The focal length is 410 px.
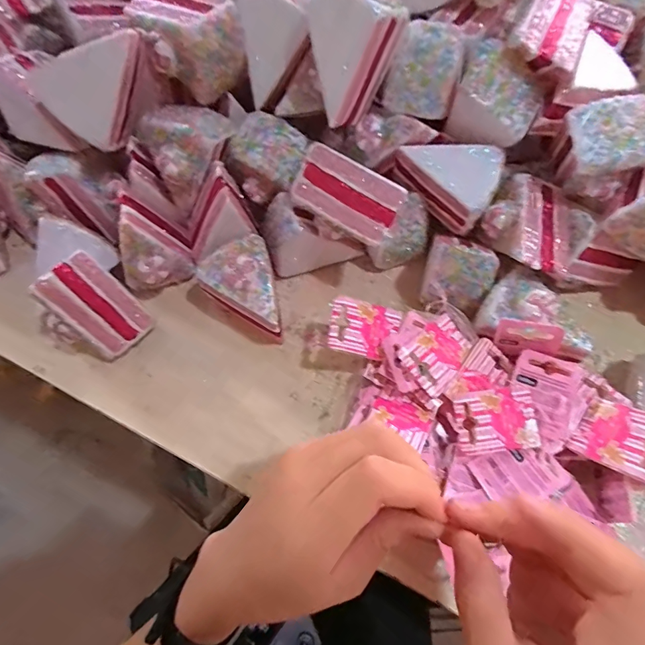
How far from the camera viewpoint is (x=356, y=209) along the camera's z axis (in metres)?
0.32

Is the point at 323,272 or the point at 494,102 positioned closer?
the point at 494,102

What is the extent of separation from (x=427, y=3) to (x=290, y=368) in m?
0.33

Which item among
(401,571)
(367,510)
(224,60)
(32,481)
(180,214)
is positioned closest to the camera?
(367,510)

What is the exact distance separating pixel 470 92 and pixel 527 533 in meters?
0.30

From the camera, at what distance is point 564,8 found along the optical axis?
12.49 inches

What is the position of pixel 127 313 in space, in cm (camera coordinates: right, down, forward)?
(-16.2, -0.7, 35.2)

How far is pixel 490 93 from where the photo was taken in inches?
12.26

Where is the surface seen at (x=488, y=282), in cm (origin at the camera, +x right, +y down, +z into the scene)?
(13.7, -3.3, 33.2)

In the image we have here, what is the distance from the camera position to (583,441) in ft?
0.93

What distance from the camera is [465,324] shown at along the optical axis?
0.33 metres

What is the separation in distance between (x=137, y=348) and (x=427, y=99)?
32.9cm

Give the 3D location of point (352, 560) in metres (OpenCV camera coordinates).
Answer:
(0.014, 0.107, 0.180)

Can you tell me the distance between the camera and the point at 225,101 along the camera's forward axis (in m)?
0.38

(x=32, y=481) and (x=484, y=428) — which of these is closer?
(x=484, y=428)

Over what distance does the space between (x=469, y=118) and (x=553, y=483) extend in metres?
0.28

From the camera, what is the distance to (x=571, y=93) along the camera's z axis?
0.30 meters

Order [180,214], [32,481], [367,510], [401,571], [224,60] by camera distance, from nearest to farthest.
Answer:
1. [367,510]
2. [401,571]
3. [224,60]
4. [180,214]
5. [32,481]

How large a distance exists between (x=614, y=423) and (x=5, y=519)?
4.224ft

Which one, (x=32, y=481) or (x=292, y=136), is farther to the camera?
(x=32, y=481)

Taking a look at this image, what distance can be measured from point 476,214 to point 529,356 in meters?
0.12

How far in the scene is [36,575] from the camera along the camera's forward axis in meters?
0.97

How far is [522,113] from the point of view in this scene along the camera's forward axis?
0.32 metres
